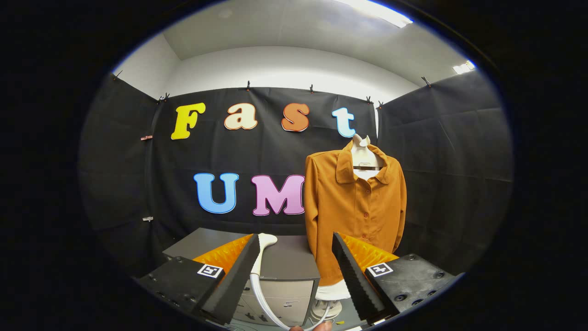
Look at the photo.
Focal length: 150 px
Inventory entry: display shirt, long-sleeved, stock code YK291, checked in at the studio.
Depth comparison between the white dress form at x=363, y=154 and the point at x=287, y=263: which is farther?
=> The white dress form.
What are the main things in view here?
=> Shirt, colourful letters, black curtains, gripper jaws, white curved object
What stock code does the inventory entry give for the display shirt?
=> The stock code for the display shirt is YK291.
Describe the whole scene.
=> A gripper with two dark jaws and orange inner parts reaches toward a curved white object in a space lined with black curtains. A long-sleeved, collared shirt in an orange-brown colour is displayed upright on the right. Large colourful letters are fixed to the curtain behind, and lights shine from the ceiling.
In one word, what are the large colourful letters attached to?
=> Curtain
